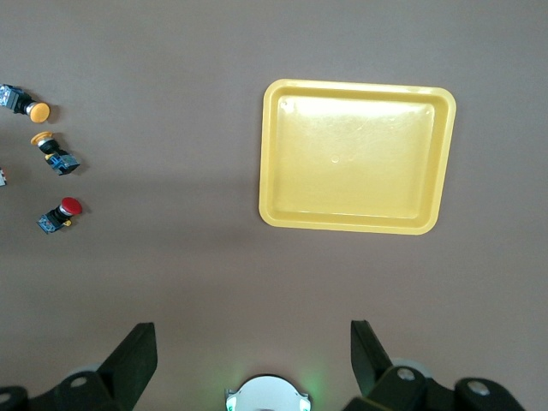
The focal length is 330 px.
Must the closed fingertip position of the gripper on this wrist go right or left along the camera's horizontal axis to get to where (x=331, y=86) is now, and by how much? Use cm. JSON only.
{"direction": "right", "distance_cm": 10.7}

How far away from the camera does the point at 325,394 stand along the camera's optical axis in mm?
735

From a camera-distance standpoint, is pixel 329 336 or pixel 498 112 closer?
pixel 498 112

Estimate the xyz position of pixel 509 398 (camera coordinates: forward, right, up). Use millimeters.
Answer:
(92, 66, -54)

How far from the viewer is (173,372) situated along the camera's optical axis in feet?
2.413

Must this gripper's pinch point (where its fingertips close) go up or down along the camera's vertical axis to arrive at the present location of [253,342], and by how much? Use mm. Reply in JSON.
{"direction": "down", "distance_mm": 231}

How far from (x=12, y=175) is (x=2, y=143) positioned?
63 millimetres

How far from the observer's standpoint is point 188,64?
0.587 m

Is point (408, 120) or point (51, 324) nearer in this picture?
point (408, 120)

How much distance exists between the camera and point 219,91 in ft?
1.952

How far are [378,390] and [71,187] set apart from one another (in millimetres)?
704

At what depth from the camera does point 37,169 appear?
0.640m

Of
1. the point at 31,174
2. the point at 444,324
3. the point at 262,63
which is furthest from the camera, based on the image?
the point at 444,324

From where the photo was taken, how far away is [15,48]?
59.0cm

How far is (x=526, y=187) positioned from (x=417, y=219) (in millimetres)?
208

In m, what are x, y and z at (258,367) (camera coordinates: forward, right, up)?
(0.726, -0.039, -0.354)

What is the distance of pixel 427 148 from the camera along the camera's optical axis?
60.6 centimetres

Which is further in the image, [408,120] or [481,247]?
[481,247]

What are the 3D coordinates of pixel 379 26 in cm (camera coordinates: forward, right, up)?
(56.1, 17.7, 30.9)

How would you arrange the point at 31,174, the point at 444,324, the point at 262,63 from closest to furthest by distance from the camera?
the point at 262,63 < the point at 31,174 < the point at 444,324

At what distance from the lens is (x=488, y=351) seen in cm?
69.7

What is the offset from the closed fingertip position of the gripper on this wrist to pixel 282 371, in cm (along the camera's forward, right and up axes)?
(56.2, 2.4, -30.2)

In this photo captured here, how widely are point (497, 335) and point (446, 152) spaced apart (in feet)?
1.347

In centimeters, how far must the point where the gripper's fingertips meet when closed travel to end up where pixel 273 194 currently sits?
47.5

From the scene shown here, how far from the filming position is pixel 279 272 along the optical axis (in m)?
0.672

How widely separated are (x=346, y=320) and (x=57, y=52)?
753mm

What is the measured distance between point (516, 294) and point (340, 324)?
0.360 metres
